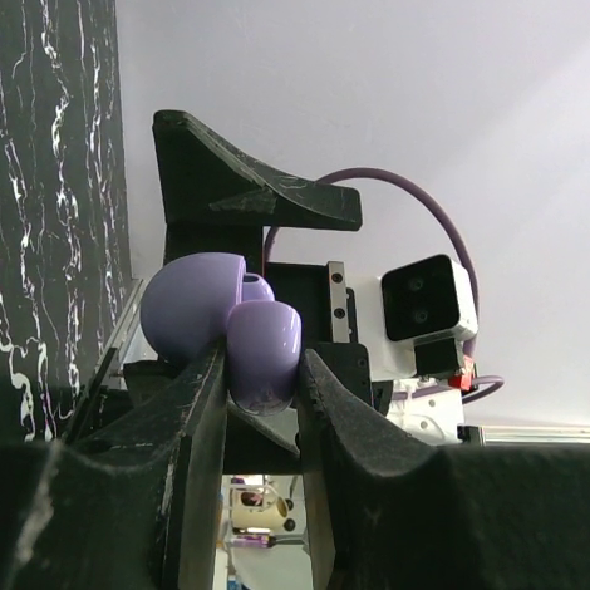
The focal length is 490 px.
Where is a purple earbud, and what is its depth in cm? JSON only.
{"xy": [264, 333], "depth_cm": 12.8}
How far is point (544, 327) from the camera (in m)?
0.860
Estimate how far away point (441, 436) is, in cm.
44.3
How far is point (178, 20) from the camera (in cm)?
62.9
